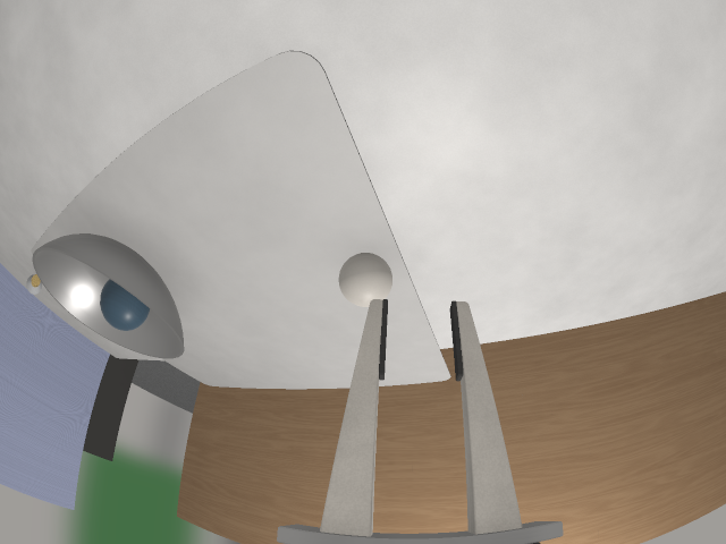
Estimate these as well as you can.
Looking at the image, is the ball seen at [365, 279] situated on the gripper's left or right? Left.
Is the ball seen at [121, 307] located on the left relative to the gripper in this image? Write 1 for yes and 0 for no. 1
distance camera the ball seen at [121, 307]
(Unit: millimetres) About 207 mm.
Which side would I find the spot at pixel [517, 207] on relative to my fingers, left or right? Right.
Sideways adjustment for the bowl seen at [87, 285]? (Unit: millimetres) 360 mm to the left.
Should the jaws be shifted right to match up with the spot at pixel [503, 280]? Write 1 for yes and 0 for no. 1
